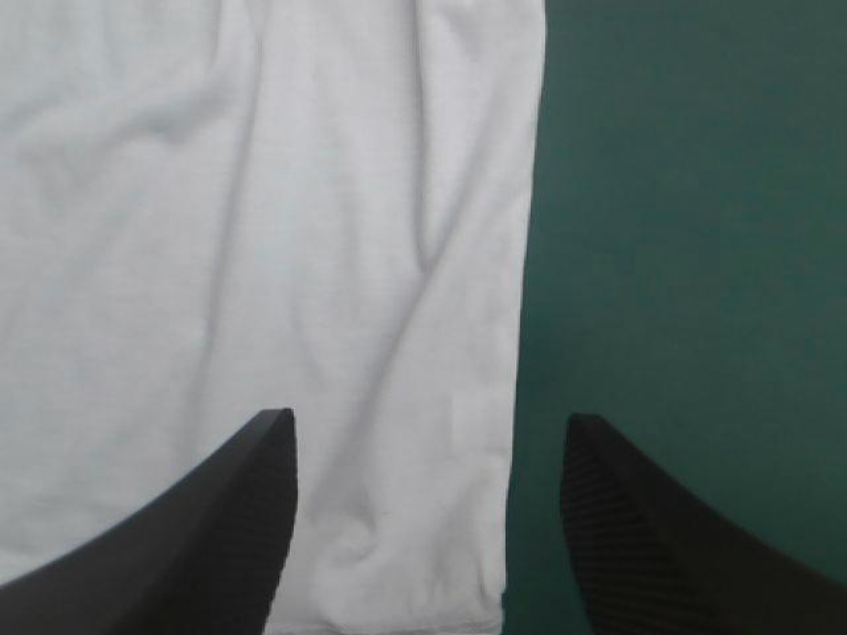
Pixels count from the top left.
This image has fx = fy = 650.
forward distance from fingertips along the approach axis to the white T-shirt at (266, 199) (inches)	6
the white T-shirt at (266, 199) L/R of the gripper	left
